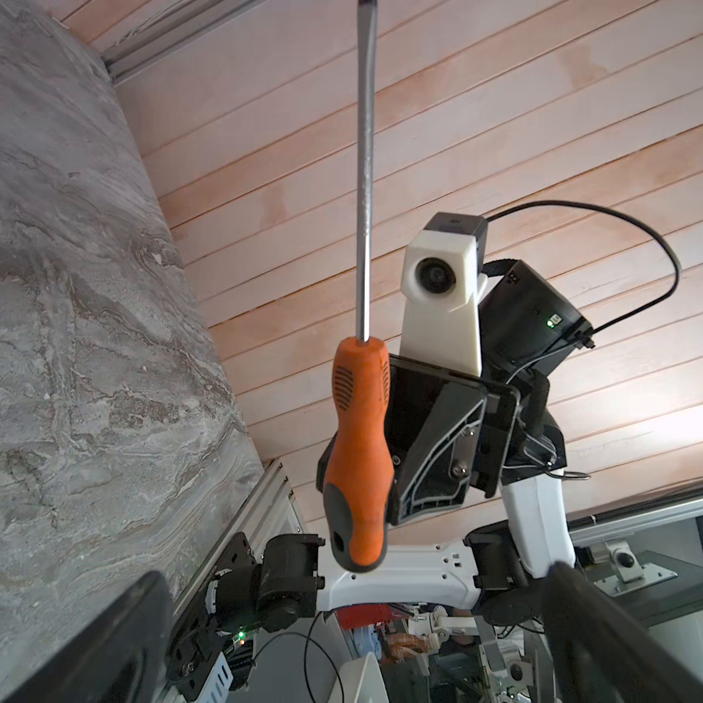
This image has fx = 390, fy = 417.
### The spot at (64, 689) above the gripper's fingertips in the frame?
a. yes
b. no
b

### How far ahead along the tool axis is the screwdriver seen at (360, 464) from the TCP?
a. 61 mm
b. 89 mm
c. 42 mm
a

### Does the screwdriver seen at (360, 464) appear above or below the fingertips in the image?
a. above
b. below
a

